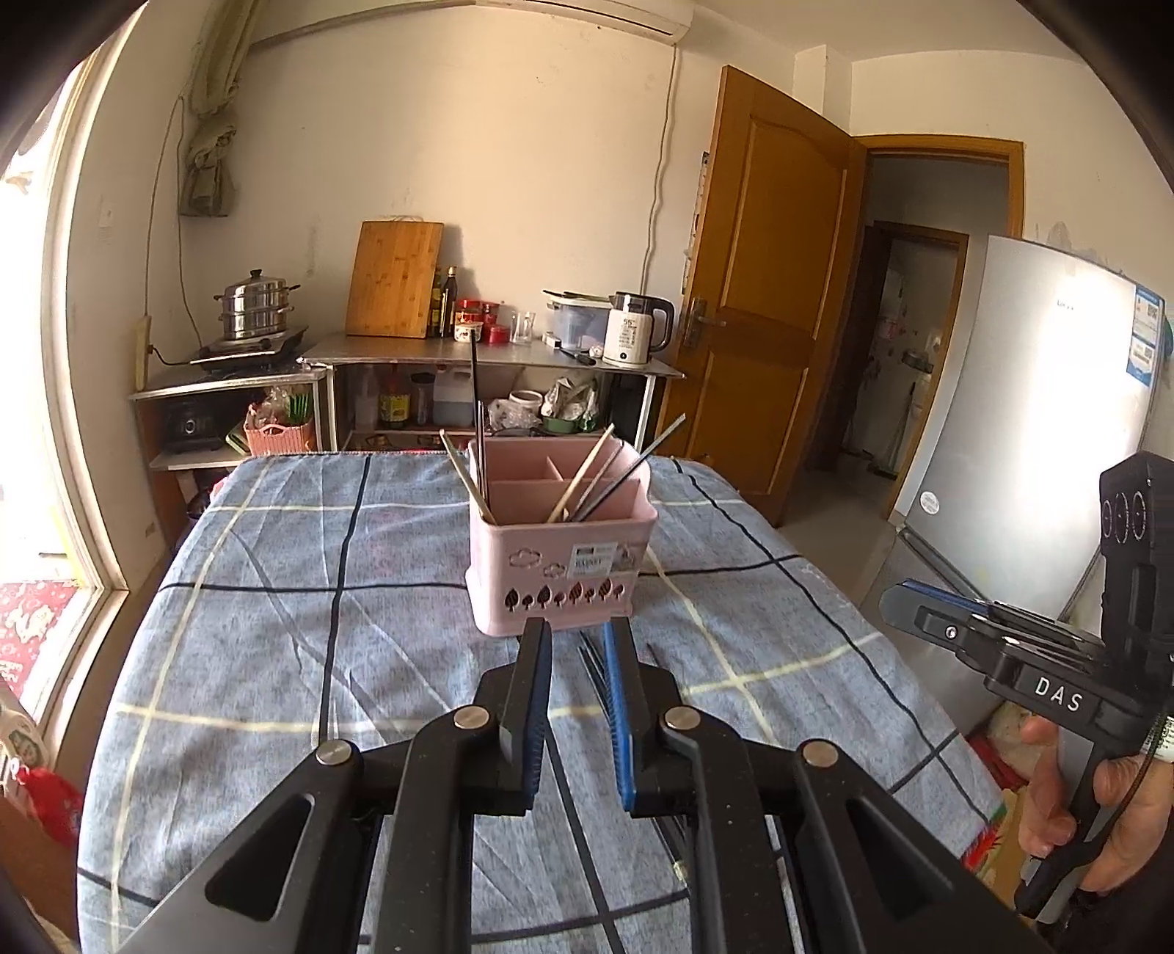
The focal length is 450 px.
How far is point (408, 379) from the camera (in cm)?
149.0
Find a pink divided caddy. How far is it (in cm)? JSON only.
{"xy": [572, 574], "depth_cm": 36.9}
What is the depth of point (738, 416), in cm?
170.5
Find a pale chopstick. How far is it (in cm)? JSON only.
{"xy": [569, 492], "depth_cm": 37.3}
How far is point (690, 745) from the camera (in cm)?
7.2
